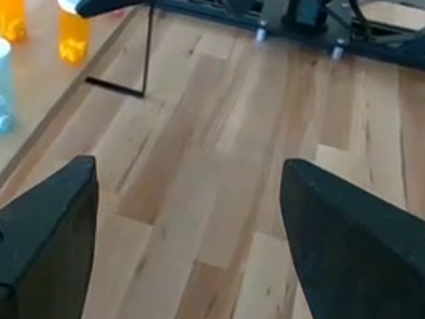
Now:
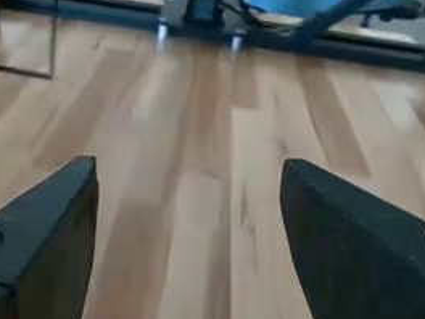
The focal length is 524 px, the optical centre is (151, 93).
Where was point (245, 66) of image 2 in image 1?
[342, 84]
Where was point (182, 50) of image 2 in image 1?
[279, 58]
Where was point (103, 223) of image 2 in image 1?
[176, 286]
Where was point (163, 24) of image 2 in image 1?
[262, 28]
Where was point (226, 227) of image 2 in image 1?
[289, 302]
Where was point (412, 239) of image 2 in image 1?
on the gripper
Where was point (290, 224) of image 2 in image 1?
on the gripper
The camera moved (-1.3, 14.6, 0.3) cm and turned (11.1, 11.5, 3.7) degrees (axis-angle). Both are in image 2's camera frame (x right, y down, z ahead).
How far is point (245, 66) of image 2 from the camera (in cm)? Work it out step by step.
Same point in image 1: (342, 84)
Lens distortion: small
Without the rotation = (342, 84) rotated by (-11.1, -11.5, -3.7) degrees = (233, 176)
Disparity in y = 176 − 66 = 110 px
Pixels from centre = 176 − 93 = 83 px
Depth = (focal length × move down − pixels from centre × move ahead) ÷ disparity = (524 × 14.6 − 83 × 0.3) ÷ 110 = (7650.4 − 24.9) ÷ 110 = 7625.5 ÷ 110 = 69.3 cm
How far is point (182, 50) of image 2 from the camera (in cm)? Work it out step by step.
Same point in image 1: (279, 58)
Lens distortion: small
Without the rotation = (279, 58) rotated by (-11.1, -11.5, -3.7) degrees = (172, 155)
Disparity in y = 155 − 50 = 105 px
Pixels from centre = 155 − 93 = 62 px
Depth = (focal length × move down − pixels from centre × move ahead) ÷ disparity = (524 × 14.6 − 62 × 0.3) ÷ 105 = (7650.4 − 18.6) ÷ 105 = 7631.8 ÷ 105 = 72.7 cm
